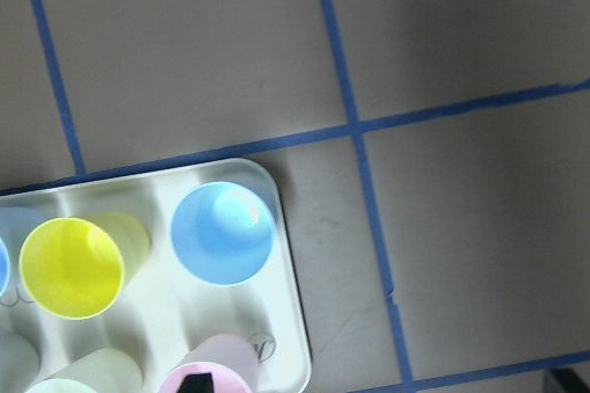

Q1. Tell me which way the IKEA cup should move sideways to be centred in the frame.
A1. Right

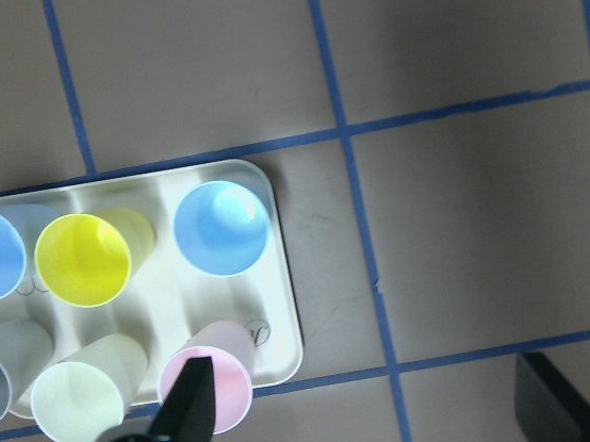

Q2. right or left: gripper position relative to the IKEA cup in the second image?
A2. Right

